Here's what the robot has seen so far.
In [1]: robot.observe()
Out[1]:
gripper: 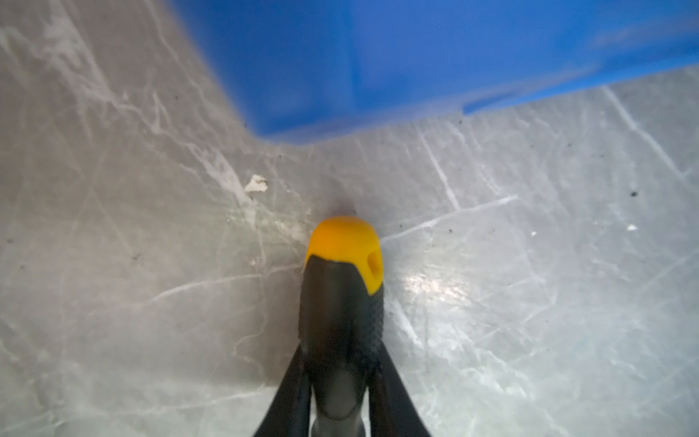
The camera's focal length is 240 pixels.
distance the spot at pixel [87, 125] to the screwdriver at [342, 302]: 0.099 m
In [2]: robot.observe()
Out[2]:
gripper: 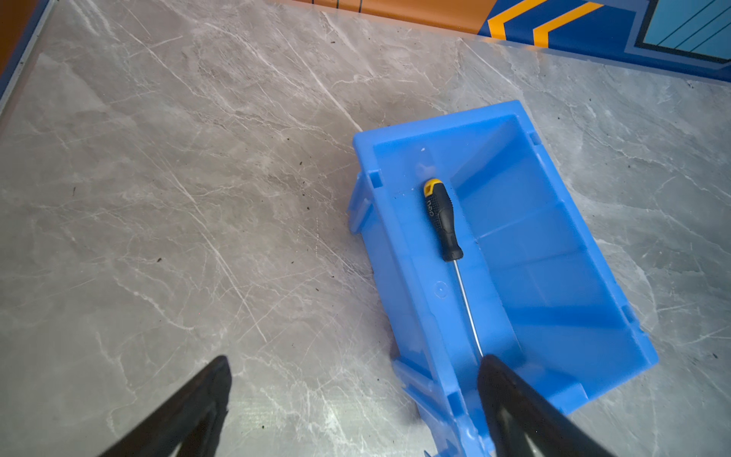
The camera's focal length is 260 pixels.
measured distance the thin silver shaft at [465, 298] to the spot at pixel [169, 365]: 0.284 m
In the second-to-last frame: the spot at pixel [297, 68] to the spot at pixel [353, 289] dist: 0.066 m
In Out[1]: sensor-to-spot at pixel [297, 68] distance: 0.078 m
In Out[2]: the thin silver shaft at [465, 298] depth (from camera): 0.272 m
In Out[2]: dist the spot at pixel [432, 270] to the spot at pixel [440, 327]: 0.055 m
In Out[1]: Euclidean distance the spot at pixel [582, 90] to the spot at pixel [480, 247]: 0.058 m
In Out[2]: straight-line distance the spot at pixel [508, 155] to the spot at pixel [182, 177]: 0.319 m
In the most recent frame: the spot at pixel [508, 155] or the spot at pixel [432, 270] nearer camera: the spot at pixel [508, 155]
